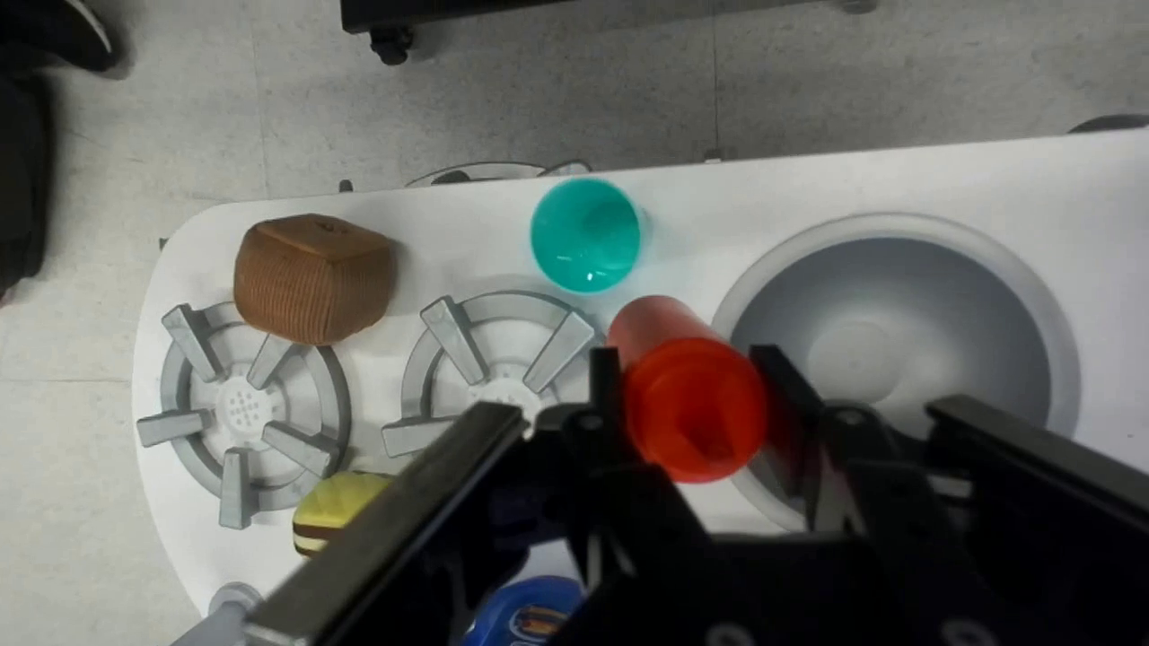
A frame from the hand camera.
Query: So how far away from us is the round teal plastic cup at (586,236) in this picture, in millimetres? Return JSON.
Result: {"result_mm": 288}
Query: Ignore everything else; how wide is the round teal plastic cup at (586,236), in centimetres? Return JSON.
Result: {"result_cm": 5}
